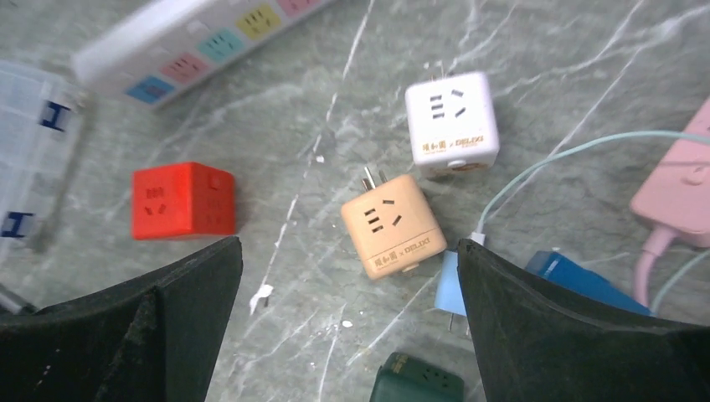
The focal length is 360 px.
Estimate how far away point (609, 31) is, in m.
0.275
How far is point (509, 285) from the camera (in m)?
0.095
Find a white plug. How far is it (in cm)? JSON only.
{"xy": [450, 104], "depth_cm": 24.2}
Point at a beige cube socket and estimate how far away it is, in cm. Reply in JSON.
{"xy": [388, 217], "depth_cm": 24.5}
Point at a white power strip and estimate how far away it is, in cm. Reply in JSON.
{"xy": [181, 38], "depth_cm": 30.6}
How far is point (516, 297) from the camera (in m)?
0.091
